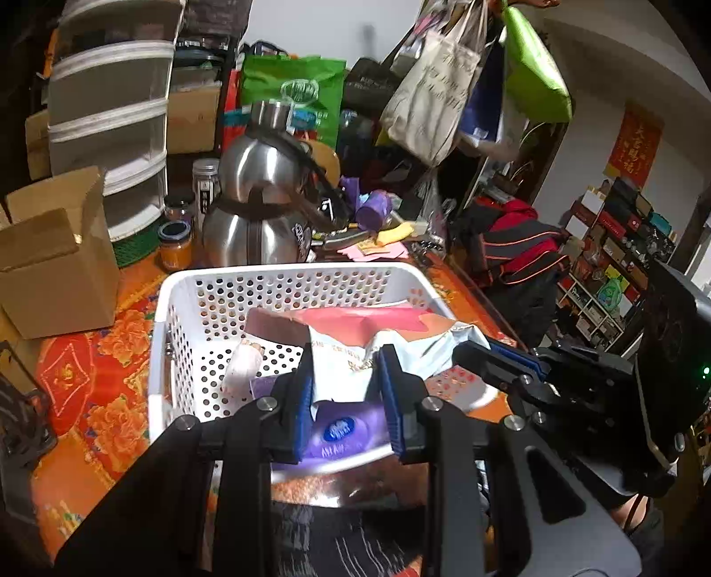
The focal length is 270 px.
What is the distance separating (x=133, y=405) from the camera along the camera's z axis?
22.8 centimetres

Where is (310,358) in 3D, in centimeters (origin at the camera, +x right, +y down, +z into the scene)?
(-1.6, 3.4, 11.4)

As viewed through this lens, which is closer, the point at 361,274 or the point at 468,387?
the point at 468,387

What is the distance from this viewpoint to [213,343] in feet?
1.04

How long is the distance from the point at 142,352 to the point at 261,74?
936mm

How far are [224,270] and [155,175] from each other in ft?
0.93

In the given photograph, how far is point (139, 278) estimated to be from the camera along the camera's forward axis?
1.214ft

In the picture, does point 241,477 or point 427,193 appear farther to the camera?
point 427,193

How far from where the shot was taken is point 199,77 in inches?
20.83

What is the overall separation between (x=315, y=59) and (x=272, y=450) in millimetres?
1033

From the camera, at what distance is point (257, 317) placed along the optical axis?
16.7 centimetres

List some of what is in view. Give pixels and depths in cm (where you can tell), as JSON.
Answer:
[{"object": "purple pack", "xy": [342, 431], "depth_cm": 19.4}, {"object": "white perforated basket", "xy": [285, 284], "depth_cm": 31.3}, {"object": "open cardboard box", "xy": [53, 253]}, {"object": "soft pink-and-white bag", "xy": [356, 342], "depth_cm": 14.7}, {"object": "steel kettle", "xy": [262, 200], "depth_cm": 31.3}]

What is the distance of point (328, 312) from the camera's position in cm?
17.5

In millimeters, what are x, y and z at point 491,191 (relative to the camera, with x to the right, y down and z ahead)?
(1126, -693, 1859)

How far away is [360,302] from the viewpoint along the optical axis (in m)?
0.38

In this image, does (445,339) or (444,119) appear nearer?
(445,339)

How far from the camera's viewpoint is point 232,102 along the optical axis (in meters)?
0.78

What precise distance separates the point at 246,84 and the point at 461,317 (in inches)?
39.40
